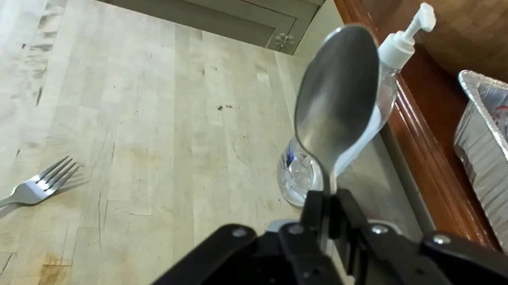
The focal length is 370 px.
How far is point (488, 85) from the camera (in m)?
0.398
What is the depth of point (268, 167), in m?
0.513
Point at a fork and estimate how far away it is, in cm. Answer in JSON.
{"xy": [36, 189], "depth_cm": 36.7}
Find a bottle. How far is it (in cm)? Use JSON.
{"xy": [298, 168], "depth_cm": 47.0}
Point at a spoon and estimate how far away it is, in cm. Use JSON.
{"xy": [336, 96], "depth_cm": 15.9}
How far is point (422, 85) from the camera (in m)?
0.485
